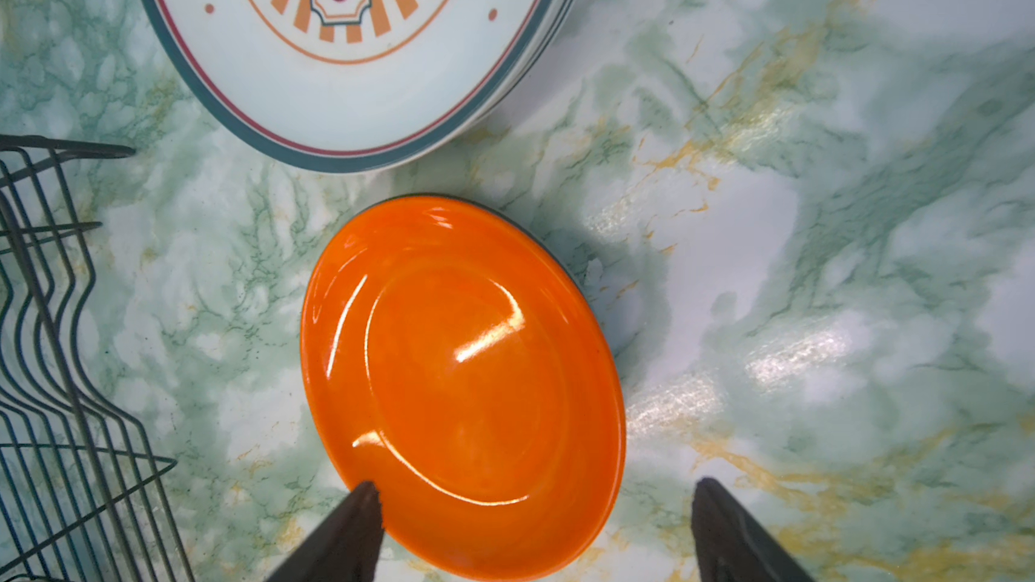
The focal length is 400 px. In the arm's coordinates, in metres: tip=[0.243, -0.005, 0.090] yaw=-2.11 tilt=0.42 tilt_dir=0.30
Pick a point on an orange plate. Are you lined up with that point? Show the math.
Orange plate: pixel (463, 380)
Spot straight below the gripper: (577, 392)
Offset right in the picture ≈ -0.053 m
Offset up in the picture ≈ -0.009 m (measured parallel to the ground, though from here the point appears above the landing spot)
Picture right, in the arm's axes = (cos(yaw), sin(yaw)) = (cos(-2.11), sin(-2.11)) = (-0.513, -0.858)
Picture up, in the arm's axes = (-sin(yaw), cos(yaw)) = (0.858, -0.513)
Move = offset right × picture right + offset up × picture up = -0.053 × (-0.513, -0.858) + (-0.009) × (0.858, -0.513) = (0.019, 0.050) m
Goal = tip + move = (0.243, -0.005) + (0.019, 0.050) = (0.262, 0.045) m
Distance to move = √(0.019² + 0.050²) = 0.053 m
Lined up (within 0.02 m)? 0.053 ≥ 0.02, so no
